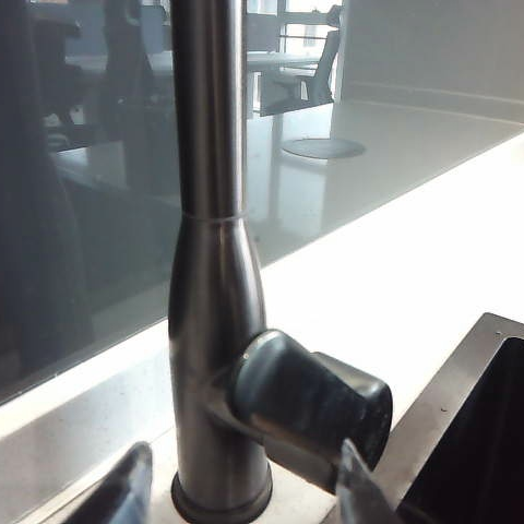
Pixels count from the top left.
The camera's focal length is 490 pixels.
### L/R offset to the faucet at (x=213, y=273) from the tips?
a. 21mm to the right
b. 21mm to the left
b. 21mm to the left

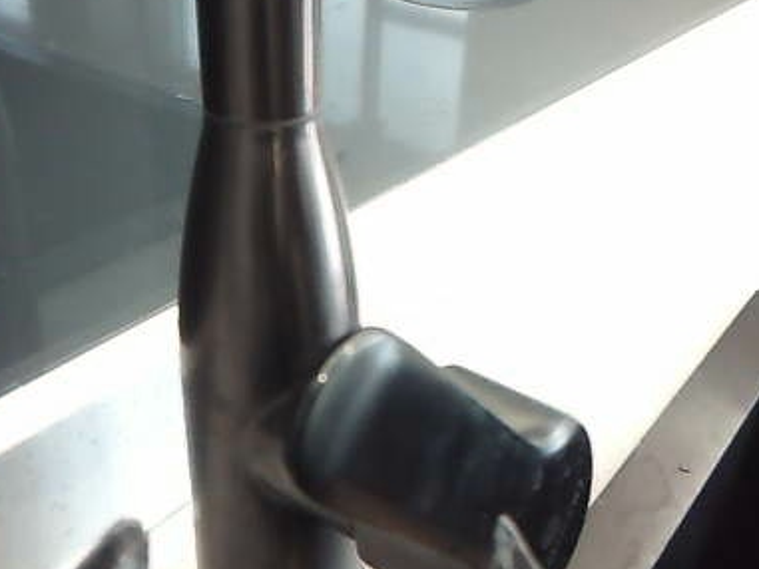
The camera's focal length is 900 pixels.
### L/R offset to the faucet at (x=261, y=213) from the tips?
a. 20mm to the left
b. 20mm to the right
a. 20mm to the left

